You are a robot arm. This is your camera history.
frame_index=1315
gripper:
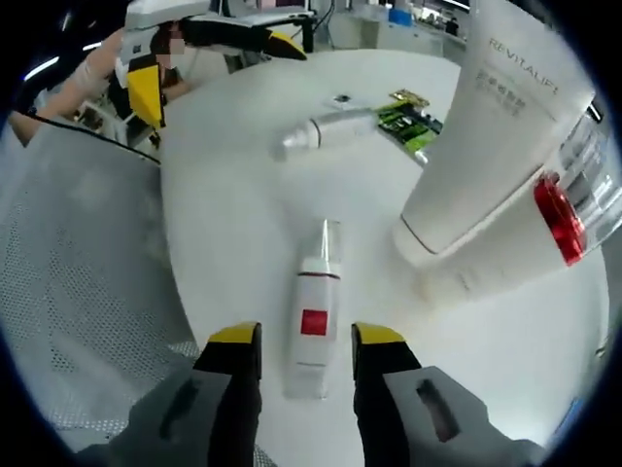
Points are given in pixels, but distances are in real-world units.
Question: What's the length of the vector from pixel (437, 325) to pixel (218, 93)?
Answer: The distance is about 48.7 cm.

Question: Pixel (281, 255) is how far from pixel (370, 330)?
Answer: Best guess: 9.3 cm.

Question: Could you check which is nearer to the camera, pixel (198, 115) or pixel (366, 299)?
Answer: Pixel (366, 299) is nearer.

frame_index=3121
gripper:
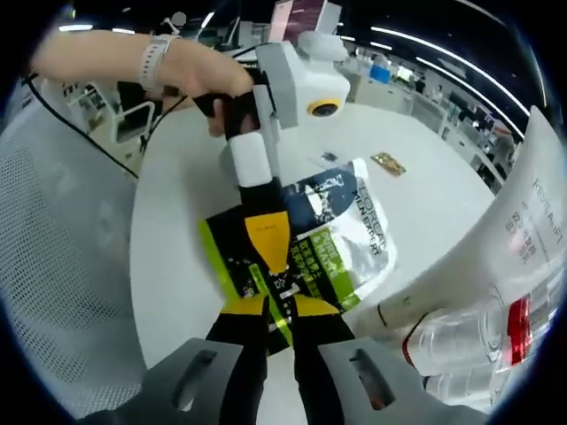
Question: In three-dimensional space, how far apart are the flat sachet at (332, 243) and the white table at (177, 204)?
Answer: It's about 16.7 cm.

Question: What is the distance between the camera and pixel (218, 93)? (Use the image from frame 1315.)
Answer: 31.2 cm or so.

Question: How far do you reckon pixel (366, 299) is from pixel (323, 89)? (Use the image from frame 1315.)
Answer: Around 32.3 cm.

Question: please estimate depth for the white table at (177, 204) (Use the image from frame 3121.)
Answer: 19.0 cm from the camera.

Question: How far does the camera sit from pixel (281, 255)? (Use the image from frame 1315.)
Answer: 16.3 cm.

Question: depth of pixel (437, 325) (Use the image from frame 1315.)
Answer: Roughly 13.0 cm.

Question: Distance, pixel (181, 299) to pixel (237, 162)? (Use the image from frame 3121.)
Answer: Somewhere around 11.8 cm.

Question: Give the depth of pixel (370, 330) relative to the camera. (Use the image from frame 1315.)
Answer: I'd say 9.3 cm.

